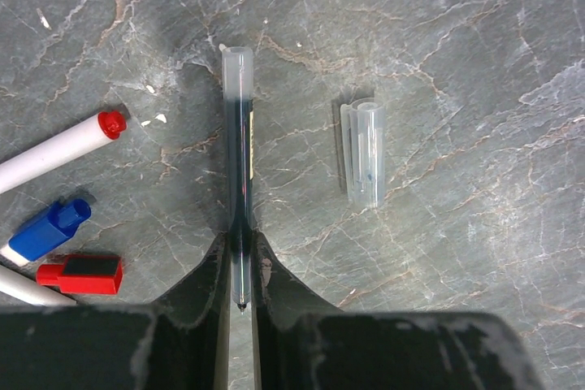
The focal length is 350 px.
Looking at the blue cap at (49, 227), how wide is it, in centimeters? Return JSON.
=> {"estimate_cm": 1.4}
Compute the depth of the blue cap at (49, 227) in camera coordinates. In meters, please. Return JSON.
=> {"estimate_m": 0.131}
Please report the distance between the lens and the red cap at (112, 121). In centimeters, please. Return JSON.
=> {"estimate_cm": 11.4}
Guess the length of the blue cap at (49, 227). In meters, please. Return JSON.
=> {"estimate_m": 0.034}
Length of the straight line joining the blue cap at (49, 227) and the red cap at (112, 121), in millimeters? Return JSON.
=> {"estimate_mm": 50}
